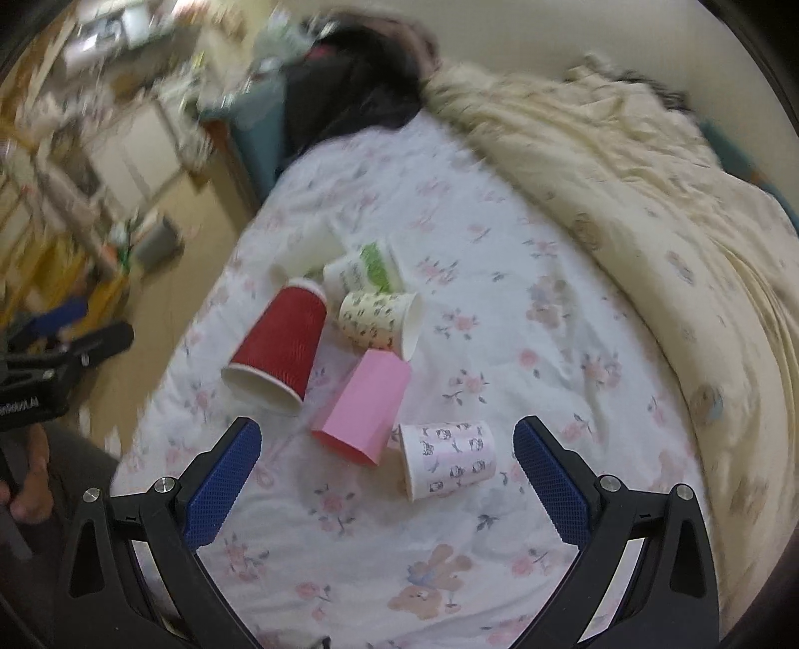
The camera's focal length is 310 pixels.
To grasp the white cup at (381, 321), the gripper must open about 55 mm.
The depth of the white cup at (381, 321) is 289 mm.
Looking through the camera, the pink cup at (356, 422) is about 242 mm away.
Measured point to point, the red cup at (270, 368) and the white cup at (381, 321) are 111 mm apart.
